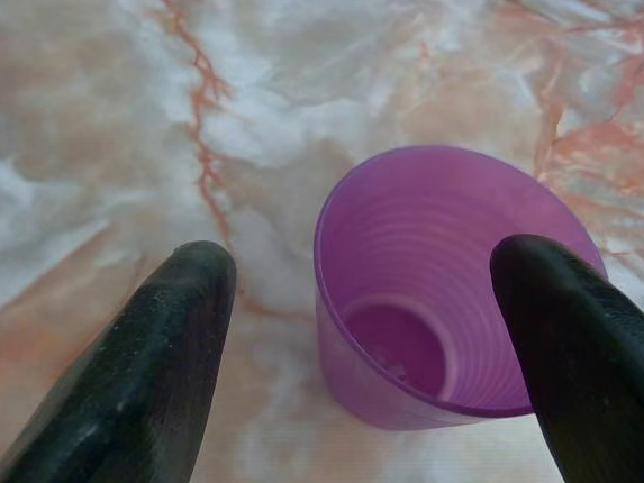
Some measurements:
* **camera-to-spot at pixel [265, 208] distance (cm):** 21.3
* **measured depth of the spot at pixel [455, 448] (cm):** 16.4
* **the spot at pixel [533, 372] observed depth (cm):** 8.6
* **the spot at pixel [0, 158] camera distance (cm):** 21.6
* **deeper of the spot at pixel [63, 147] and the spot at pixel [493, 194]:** spot at pixel [63, 147]
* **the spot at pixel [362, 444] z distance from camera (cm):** 16.1
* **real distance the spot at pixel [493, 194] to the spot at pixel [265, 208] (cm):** 11.2
